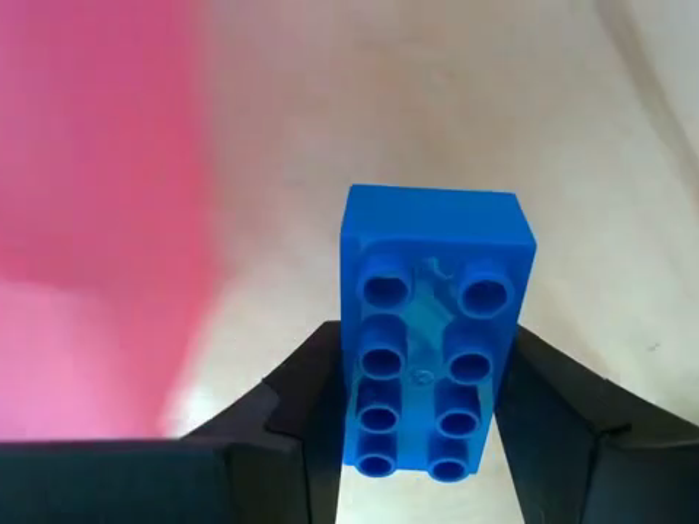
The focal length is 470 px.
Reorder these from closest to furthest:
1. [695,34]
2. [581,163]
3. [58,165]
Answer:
[695,34], [581,163], [58,165]

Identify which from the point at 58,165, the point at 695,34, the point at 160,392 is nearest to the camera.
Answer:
the point at 695,34

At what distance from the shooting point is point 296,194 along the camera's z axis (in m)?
0.143

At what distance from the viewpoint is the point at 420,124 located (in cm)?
12.5

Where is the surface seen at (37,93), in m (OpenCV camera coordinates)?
(-0.089, -0.048, 0.140)

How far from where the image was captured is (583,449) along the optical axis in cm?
6.1

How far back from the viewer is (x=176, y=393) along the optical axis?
0.206 meters

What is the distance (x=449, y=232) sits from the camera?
0.074 m

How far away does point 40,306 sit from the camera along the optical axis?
189 mm

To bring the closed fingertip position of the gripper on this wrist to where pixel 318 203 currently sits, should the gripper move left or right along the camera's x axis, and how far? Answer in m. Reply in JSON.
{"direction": "left", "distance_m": 0.026}

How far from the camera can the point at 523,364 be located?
0.264 feet

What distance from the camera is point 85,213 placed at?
0.525ft

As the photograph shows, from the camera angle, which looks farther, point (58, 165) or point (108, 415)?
point (108, 415)

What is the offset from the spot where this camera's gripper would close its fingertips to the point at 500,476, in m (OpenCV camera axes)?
(0.049, 0.074, 0.092)

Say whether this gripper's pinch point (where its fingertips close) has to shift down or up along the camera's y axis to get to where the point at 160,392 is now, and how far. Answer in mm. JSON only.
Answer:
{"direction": "down", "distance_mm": 36}

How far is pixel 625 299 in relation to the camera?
143 millimetres

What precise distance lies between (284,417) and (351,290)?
0.024 m

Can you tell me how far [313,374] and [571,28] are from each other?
9.7cm

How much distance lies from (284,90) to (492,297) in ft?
0.272

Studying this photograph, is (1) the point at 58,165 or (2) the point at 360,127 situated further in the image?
(1) the point at 58,165

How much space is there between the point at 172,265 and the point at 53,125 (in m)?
0.054

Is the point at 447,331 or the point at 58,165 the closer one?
the point at 447,331

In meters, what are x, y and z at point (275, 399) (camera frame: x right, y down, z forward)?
(-0.011, 0.020, 0.070)

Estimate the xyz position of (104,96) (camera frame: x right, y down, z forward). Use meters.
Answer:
(-0.069, -0.046, 0.136)

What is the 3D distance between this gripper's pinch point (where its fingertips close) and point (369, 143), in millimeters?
59

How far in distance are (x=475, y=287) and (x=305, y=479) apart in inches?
1.54

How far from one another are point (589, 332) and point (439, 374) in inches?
3.60
